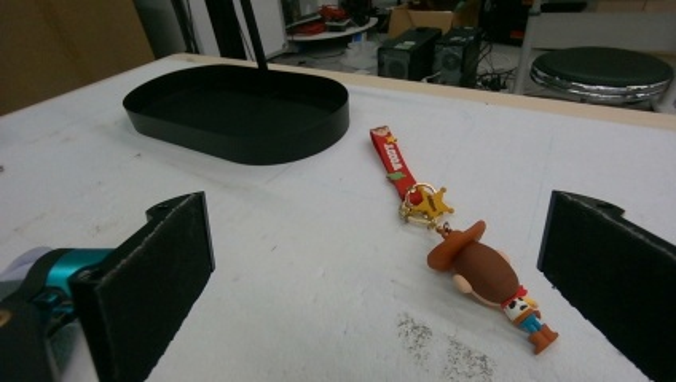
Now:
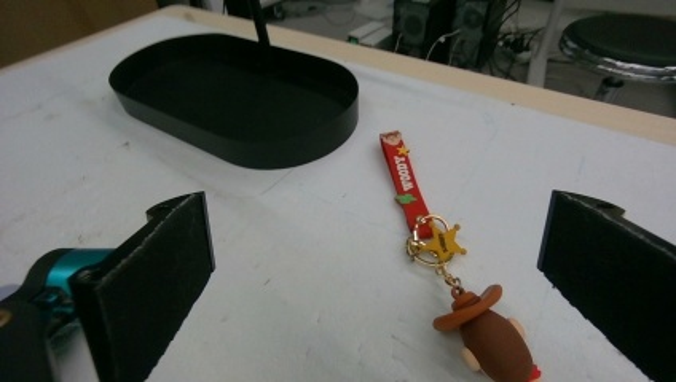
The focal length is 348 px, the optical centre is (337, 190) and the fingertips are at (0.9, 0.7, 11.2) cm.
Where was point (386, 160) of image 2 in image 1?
[376, 149]
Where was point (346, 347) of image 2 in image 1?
[350, 292]
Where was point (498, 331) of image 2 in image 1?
[484, 256]
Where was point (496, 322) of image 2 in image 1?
[482, 249]
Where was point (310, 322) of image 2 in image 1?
[315, 276]
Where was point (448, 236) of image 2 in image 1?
[436, 197]
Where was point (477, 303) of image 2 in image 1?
[463, 234]
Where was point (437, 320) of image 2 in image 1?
[429, 255]
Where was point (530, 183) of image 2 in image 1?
[507, 158]
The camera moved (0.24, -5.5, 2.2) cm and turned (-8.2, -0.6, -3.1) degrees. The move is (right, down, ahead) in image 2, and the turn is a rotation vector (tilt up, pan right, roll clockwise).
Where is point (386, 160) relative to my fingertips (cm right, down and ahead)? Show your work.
In image 1: (376, 149)
Lens distortion: small
Without the rotation = (376, 149) rotated by (8.2, 0.6, 3.1) degrees = (384, 100)
Shift in y = 100 - 160 = -60 px
Pixels from centre = 100 - 190 = -90 px
Depth = (focal length * move down - pixels from centre * move ahead) / shift = (348 * (-5.5) - (-90) * 2.2) / (-60) = (-1914 - (-198)) / (-60) = -1716 / (-60) = 28.6 cm
Right of the camera = (x - centre x) * depth / focal length = (386 - 337) * 28.6 / 348 = 4.0 cm
Down from the camera = (y - centre y) * depth / focal length = (160 - 190) * 28.6 / 348 = -2.5 cm
Offset = (right, down, depth) - fingertips = (4.0, -2.5, 28.6) - (0.9, 0.7, 11.2) = (3.1, -3.2, 17.4) cm
Between the fingers? no
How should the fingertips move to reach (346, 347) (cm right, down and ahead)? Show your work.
In image 1: (350, 292)
Lens distortion: small
Without the rotation = (350, 292) rotated by (8.2, 0.6, 3.1) degrees = (349, 240)
Shift in y = 240 - 347 = -107 px
Pixels from centre = 240 - 190 = 50 px
Depth = (focal length * move down - pixels from centre * move ahead) / shift = (348 * (-5.5) - 50 * 2.2) / (-107) = (-1914 - 110) / (-107) = -2024 / (-107) = 18.9 cm
Right of the camera = (x - centre x) * depth / focal length = (346 - 337) * 18.9 / 348 = 0.5 cm
Down from the camera = (y - centre y) * depth / focal length = (347 - 190) * 18.9 / 348 = 8.5 cm
Offset = (right, down, depth) - fingertips = (0.5, 8.5, 18.9) - (0.9, 0.7, 11.2) = (-0.4, 7.8, 7.7) cm
Between the fingers? no
